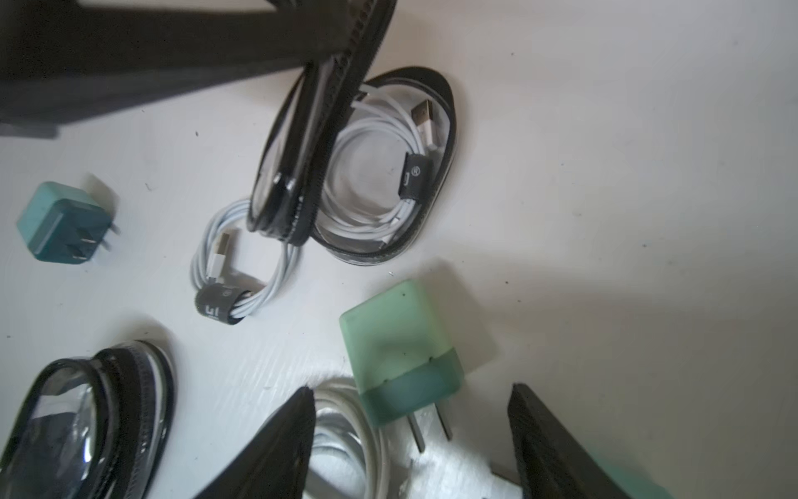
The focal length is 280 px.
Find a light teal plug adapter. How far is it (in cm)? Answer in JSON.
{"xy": [403, 356], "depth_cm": 11.3}
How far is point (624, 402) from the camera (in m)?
0.113
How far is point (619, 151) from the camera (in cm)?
13.0
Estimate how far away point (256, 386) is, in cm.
15.6
